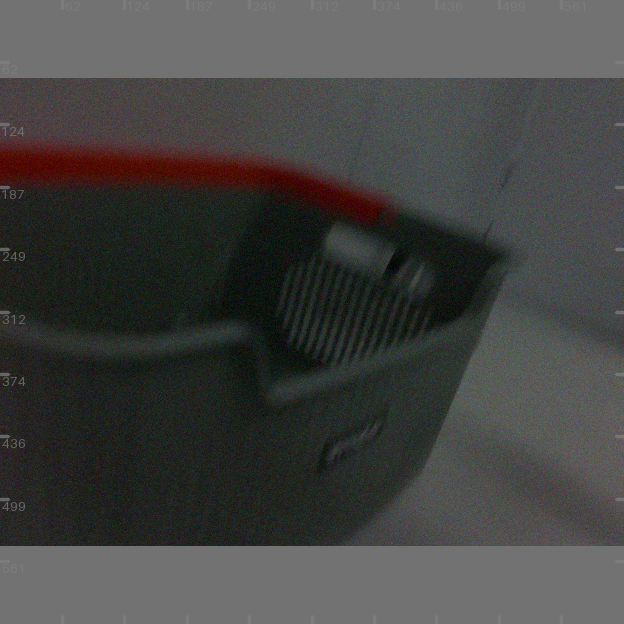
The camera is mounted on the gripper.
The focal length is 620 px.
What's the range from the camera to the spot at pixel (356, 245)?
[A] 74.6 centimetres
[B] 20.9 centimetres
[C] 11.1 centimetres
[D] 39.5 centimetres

[A] 74.6 centimetres

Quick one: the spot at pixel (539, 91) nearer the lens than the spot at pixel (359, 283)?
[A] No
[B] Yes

[A] No

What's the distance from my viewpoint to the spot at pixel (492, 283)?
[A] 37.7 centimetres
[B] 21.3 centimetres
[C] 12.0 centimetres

[A] 37.7 centimetres

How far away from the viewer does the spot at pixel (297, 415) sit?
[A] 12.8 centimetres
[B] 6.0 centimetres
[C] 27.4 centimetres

[C] 27.4 centimetres

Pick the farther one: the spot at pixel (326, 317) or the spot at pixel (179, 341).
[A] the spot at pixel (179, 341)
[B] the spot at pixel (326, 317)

[B] the spot at pixel (326, 317)

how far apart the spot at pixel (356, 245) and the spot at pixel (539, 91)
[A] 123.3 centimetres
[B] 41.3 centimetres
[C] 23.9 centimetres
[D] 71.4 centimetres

[B] 41.3 centimetres

